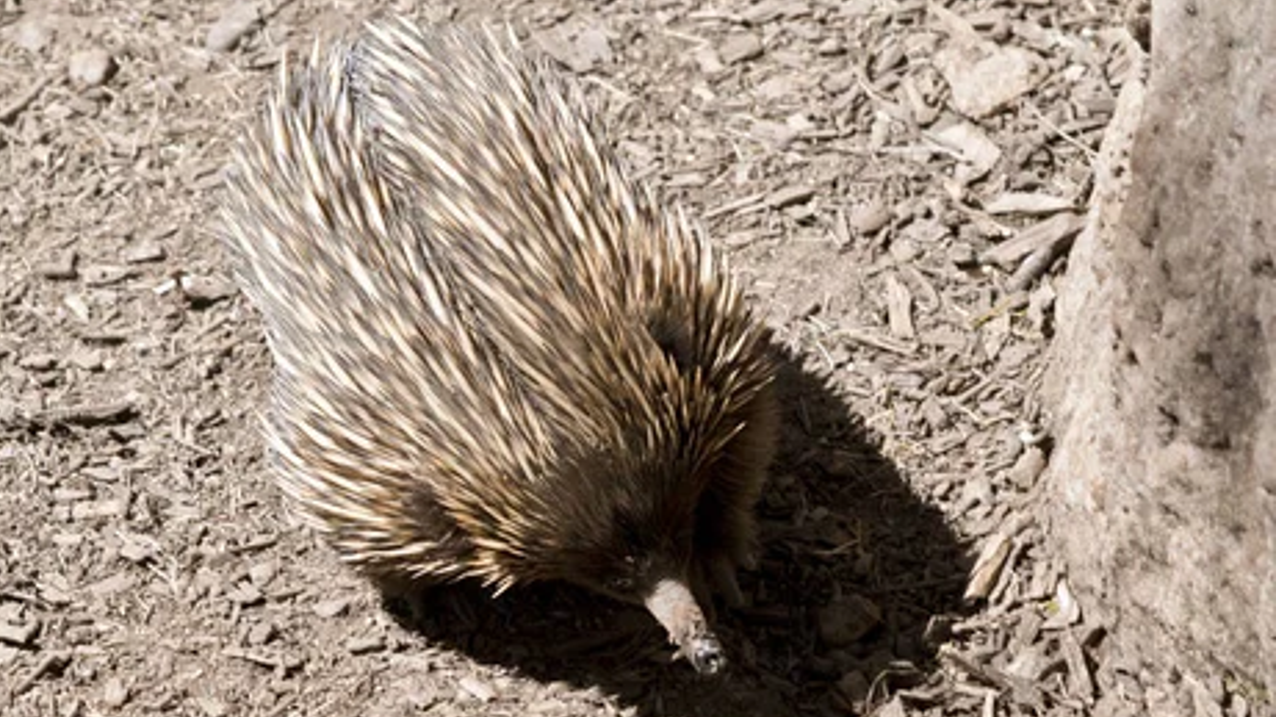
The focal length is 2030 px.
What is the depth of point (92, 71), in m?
6.816
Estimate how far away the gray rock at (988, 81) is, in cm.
601.6
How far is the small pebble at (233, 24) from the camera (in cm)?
685.9
